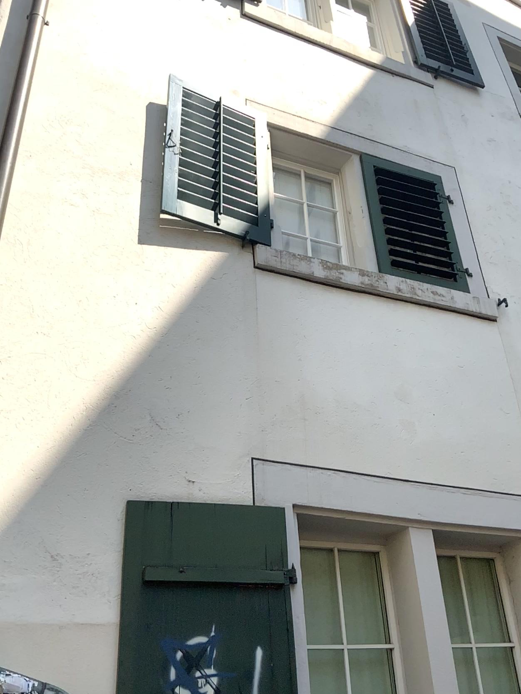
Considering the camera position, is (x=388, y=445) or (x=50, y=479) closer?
(x=50, y=479)

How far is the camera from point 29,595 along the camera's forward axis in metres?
2.66

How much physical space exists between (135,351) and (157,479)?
2.20ft

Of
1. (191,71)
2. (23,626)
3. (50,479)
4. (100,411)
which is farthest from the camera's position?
(191,71)

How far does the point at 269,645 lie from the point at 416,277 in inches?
110

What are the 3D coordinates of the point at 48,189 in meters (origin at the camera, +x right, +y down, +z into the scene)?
(-1.16, -0.86, 3.65)

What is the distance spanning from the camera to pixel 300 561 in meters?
3.54

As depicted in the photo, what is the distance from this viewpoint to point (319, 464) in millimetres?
3502

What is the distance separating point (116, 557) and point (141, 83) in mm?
3071

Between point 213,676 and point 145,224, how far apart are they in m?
2.35

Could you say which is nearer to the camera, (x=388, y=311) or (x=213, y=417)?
(x=213, y=417)

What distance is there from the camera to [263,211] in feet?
15.3

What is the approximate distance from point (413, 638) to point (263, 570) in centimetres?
97

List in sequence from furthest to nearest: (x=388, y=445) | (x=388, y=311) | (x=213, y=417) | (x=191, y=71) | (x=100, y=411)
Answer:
1. (x=191, y=71)
2. (x=388, y=311)
3. (x=388, y=445)
4. (x=213, y=417)
5. (x=100, y=411)

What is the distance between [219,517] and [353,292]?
1779 mm

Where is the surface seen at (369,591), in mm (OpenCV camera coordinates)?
(599, 1348, 3668)

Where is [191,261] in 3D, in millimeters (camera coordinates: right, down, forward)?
(-395, -490, 3830)

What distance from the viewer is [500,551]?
401cm

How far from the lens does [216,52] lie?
4927mm

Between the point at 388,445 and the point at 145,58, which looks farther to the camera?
the point at 145,58

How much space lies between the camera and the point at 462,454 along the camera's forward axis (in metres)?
3.93

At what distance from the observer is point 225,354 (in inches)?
142

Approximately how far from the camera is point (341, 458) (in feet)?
11.7
